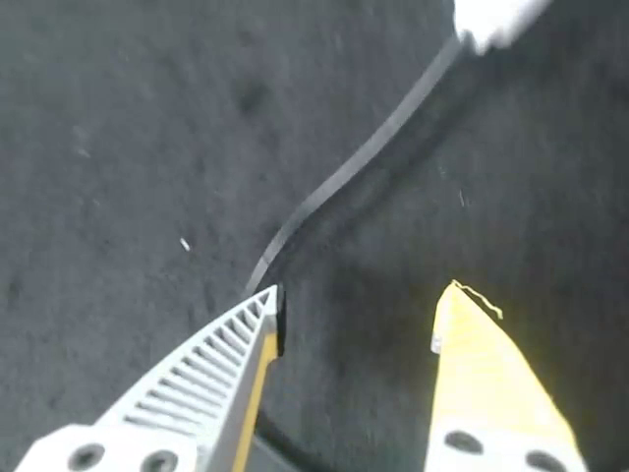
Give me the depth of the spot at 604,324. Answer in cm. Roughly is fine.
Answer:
The camera is 12 centimetres from the spot at 604,324.
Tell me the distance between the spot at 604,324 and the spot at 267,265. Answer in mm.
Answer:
Just about 98 millimetres.
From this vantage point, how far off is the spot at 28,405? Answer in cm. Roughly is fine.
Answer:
I'd say 16 centimetres.
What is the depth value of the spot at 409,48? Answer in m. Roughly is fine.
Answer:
It's roughly 0.14 metres from the lens.
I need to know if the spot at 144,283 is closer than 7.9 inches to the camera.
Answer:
Yep.
